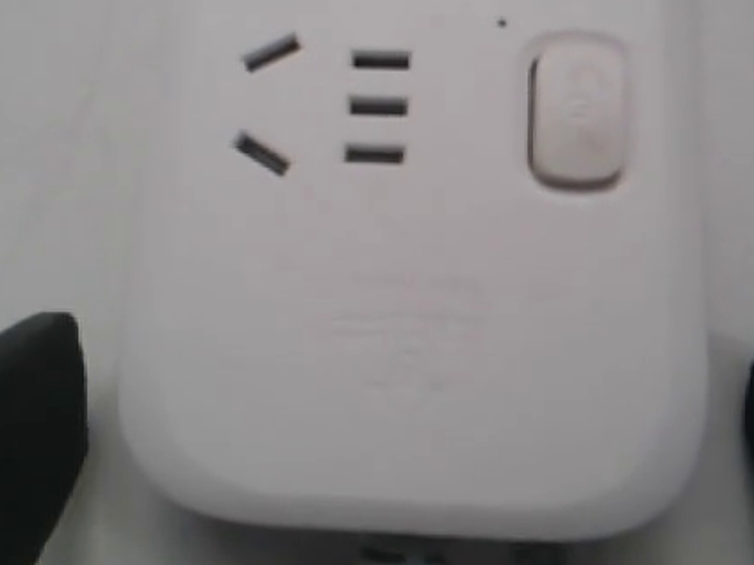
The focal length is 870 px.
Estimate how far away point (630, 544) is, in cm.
12.6
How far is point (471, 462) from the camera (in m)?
0.101
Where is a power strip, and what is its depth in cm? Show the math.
Position in the image: (419, 303)
Opposite edges: (175, 163), (681, 163)
Apparent size = 681 - 175 = 506 px
Actual size ≈ 6.4 cm
Depth = focal length · actual size / apparent size = 870 · 6.4 / 506 = 11.0 cm
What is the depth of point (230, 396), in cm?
10.4
